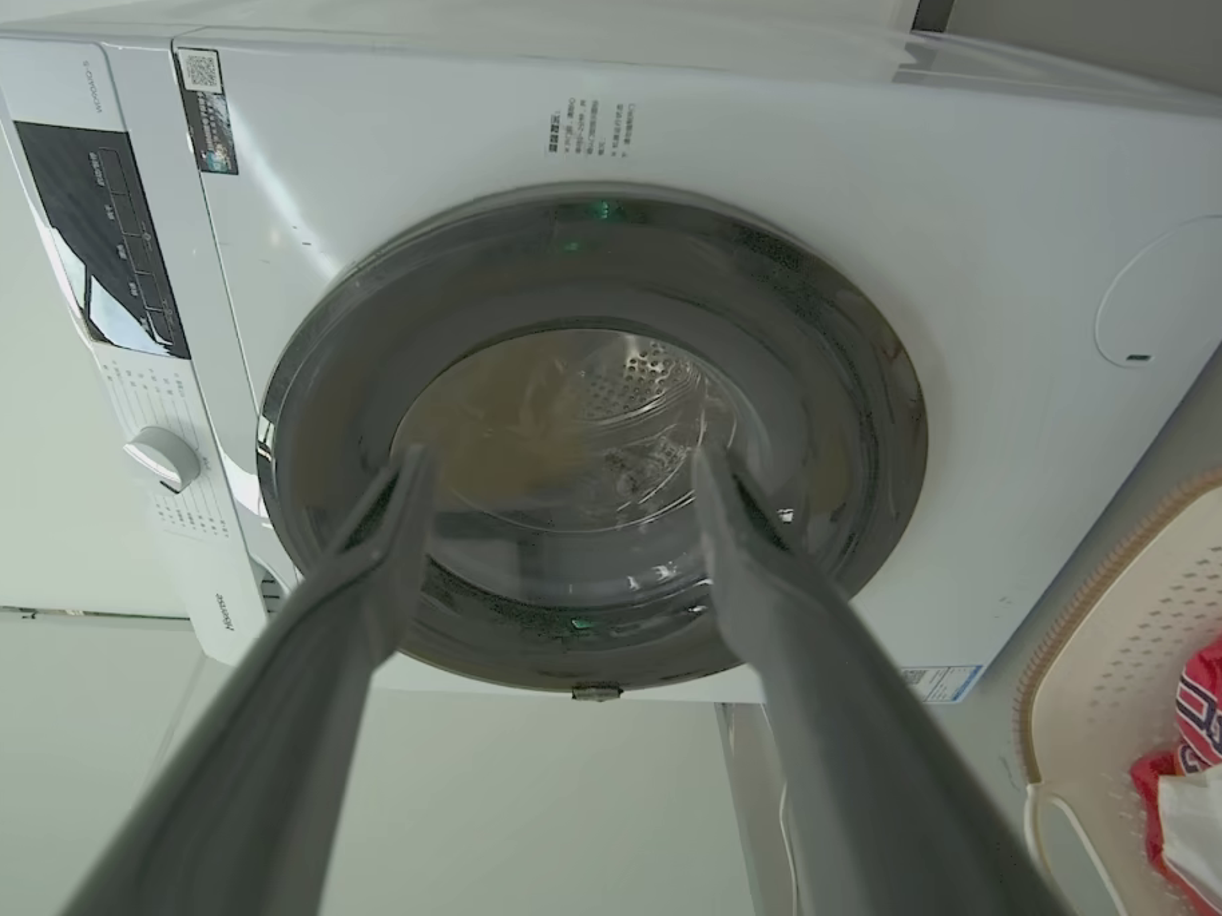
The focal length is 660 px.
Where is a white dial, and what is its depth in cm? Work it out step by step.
Pixel: (158, 449)
Edges: (138, 434), (188, 484)
Apparent size = sqrt((188 - 138)^2 + (484 - 434)^2) = 71 px
True size ≈ 5.3 cm
Depth = focal length * true size / apparent size = 660 * 5.3 / 71 = 49.3 cm
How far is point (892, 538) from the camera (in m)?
0.512
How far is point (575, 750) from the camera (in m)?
1.419
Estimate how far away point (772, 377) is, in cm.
43.5
